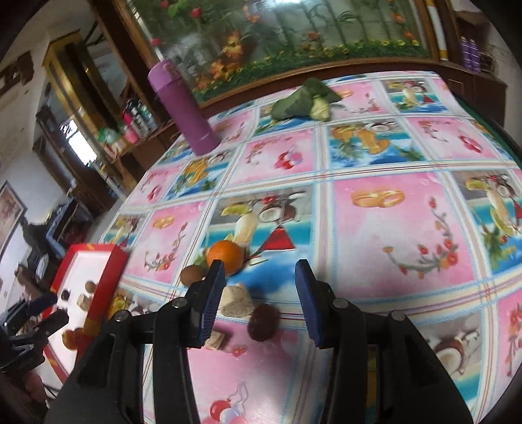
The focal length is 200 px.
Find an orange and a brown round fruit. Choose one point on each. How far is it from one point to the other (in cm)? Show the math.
Orange: at (225, 250), depth ≈ 16.3 cm
Brown round fruit: at (191, 274), depth ≈ 16.8 cm
Gap across the image ≈ 4.0 cm
Depth gap = 16.8 - 16.3 = 0.5 cm
Total distance = √(gap across the image² + depth gap²) = √(4.0² + 0.5²) = 4.0 cm
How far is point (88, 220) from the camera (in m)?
3.015
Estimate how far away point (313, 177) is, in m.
0.223
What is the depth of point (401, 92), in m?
0.274
